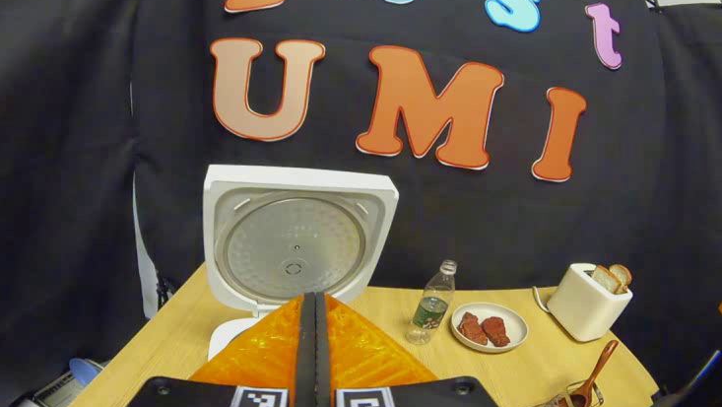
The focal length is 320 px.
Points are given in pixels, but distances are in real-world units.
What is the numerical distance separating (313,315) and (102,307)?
1.024 meters

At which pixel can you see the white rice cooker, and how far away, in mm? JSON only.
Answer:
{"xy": [298, 244], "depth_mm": 373}

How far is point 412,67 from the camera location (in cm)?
70.5

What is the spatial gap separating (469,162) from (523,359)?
0.569m

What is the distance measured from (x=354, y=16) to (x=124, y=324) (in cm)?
135.1

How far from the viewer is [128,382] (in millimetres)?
334

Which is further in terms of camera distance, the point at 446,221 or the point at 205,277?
the point at 446,221

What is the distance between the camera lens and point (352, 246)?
15.65 inches

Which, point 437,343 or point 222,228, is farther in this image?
point 437,343

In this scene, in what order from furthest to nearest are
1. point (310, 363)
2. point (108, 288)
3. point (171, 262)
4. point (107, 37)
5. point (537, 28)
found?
point (171, 262)
point (108, 288)
point (537, 28)
point (107, 37)
point (310, 363)

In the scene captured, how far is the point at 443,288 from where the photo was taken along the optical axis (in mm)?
562

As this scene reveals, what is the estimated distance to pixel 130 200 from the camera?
2.661 ft

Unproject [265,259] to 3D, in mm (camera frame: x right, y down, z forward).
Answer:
(-115, 81, 371)

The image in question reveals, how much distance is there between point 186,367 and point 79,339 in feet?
1.820

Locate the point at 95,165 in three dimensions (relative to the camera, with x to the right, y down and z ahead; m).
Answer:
(-0.712, -0.098, 0.622)

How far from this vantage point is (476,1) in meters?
0.644

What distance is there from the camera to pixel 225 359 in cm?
8.9

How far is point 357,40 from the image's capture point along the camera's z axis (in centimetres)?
68.6
